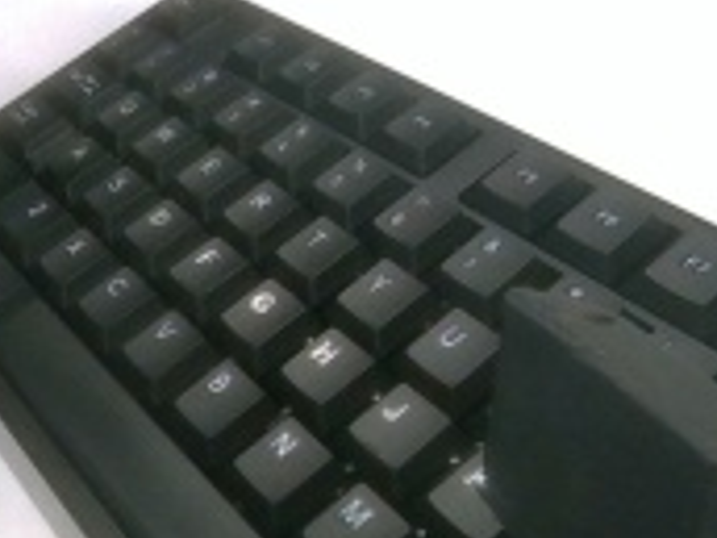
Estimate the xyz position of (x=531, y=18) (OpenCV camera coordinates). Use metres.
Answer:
(0.046, -0.070, 0.272)

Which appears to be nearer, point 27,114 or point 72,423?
point 72,423

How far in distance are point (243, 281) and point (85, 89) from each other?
0.304 ft

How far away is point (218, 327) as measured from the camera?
0.183 m

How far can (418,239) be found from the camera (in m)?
0.189

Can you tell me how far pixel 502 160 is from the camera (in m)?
0.206

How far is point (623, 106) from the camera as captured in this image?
24.4cm

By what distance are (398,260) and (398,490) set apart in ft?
0.172

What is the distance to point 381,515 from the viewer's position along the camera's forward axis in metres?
0.152

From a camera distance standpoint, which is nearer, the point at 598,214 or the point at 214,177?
the point at 598,214

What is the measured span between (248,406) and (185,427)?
0.043 feet

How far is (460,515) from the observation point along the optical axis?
15.1 cm

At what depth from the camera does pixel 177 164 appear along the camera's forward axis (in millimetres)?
218

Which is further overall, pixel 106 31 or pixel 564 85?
pixel 106 31

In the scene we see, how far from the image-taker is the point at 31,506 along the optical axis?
0.180m

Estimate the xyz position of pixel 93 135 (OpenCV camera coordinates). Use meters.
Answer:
(-0.070, -0.036, 0.234)

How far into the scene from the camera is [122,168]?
0.217m

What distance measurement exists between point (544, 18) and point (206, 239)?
0.127 metres

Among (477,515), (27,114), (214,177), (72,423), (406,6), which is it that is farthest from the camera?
(406,6)

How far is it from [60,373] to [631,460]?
0.130 metres

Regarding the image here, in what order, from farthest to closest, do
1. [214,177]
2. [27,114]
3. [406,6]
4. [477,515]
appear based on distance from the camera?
[406,6] > [27,114] > [214,177] > [477,515]

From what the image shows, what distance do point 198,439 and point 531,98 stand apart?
0.438ft

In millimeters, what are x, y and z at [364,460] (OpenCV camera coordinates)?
(0, 33, 161)
